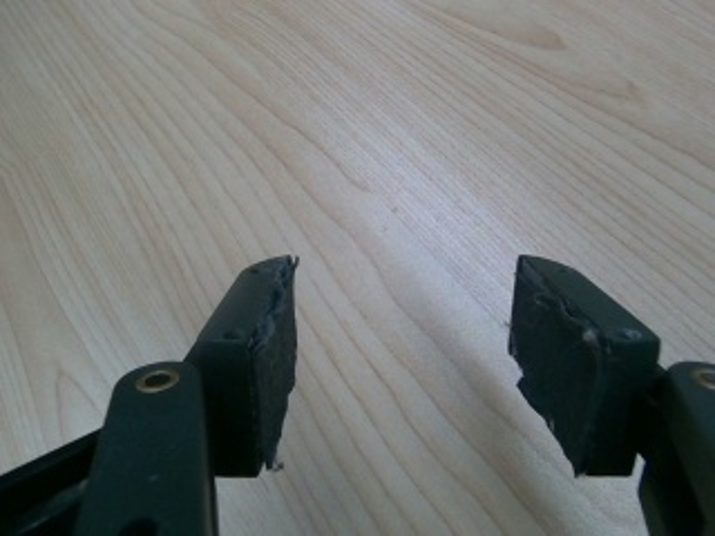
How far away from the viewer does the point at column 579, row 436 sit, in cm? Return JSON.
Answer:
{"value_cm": 7.5}
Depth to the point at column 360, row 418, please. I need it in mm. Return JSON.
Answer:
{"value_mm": 146}
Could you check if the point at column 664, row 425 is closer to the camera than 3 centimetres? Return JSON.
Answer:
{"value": false}
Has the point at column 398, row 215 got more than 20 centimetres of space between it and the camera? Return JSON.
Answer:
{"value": false}
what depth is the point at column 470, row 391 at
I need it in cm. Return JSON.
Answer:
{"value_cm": 14.2}
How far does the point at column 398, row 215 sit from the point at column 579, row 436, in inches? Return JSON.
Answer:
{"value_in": 4.2}
